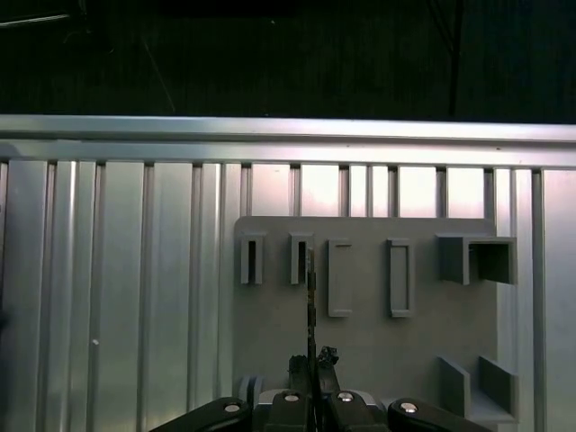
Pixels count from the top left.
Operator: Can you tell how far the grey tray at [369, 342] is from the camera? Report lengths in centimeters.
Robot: Its depth is about 27.6cm.
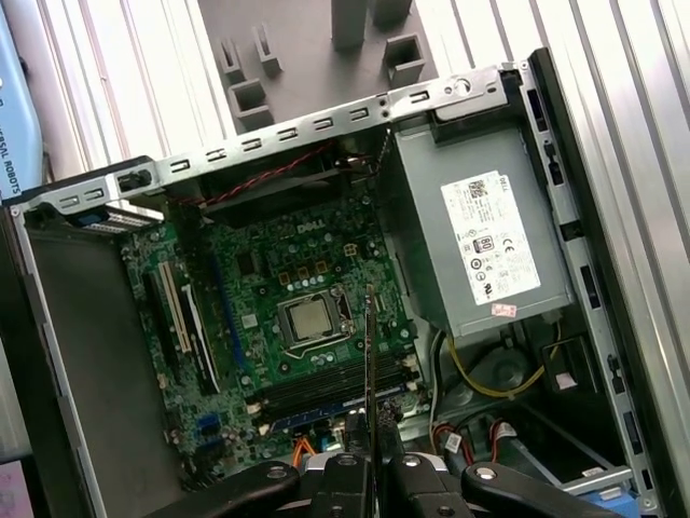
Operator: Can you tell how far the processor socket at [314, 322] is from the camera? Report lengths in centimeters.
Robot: Its depth is about 39.9cm.
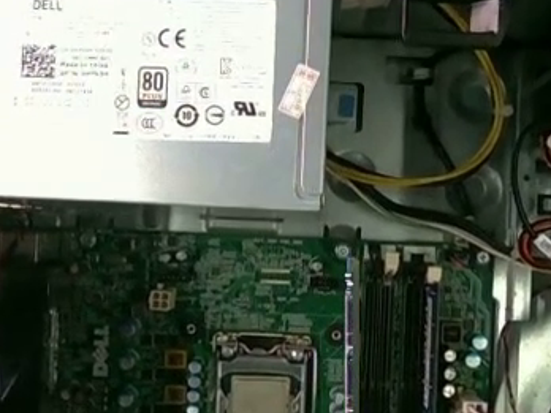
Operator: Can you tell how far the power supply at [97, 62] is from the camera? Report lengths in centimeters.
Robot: Its depth is about 18.9cm.
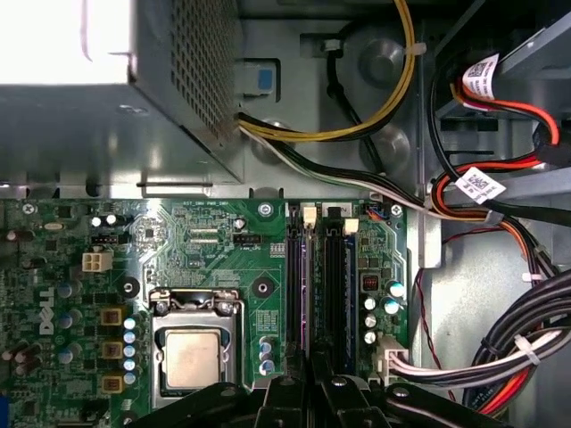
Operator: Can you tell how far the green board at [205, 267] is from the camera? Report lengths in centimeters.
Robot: Its depth is about 19.5cm.
